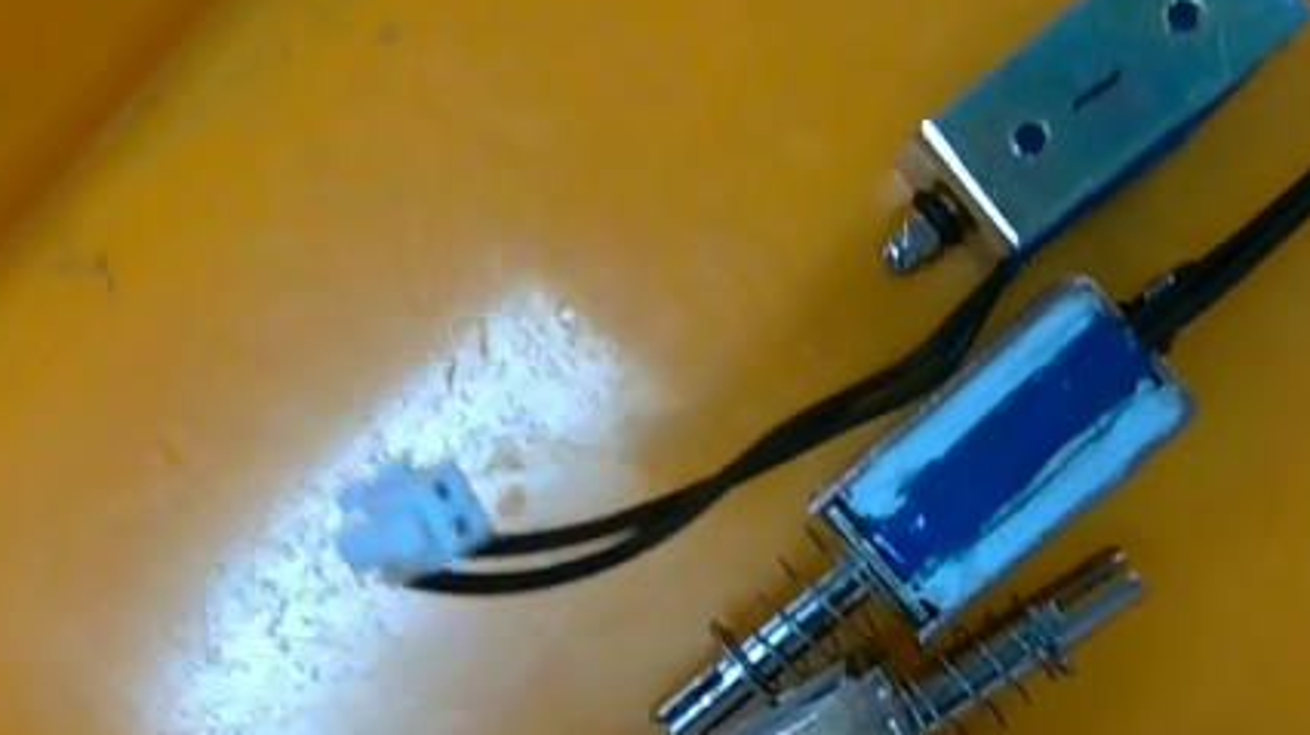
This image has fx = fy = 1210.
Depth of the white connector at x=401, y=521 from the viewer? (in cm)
12.1

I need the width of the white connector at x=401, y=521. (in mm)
15

